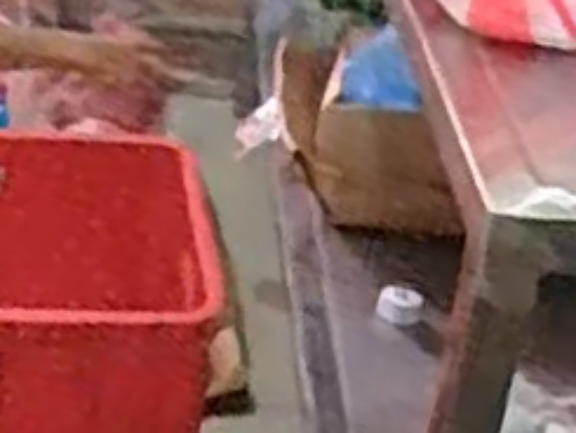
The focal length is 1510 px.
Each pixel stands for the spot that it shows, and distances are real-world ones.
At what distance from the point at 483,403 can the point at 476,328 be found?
51 millimetres

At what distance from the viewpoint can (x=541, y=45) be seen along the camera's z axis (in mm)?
1168

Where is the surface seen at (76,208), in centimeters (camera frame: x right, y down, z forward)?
(-24.2, -0.9, 171.7)

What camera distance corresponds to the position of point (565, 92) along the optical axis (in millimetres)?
1173

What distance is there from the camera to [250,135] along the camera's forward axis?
7.380 ft

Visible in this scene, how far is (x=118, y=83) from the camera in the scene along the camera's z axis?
2425 mm

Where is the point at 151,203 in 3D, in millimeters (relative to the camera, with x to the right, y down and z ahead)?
(-155, -15, 1709)

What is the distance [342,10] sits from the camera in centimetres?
258.1

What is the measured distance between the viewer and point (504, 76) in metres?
1.150

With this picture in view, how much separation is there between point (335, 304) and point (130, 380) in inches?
20.35

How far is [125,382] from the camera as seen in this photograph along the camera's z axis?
1.405 metres

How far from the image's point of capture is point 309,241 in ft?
6.565

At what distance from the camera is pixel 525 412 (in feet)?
4.853

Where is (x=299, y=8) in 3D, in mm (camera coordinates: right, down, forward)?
(21, -369, 2675)

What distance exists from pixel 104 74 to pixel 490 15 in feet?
4.415
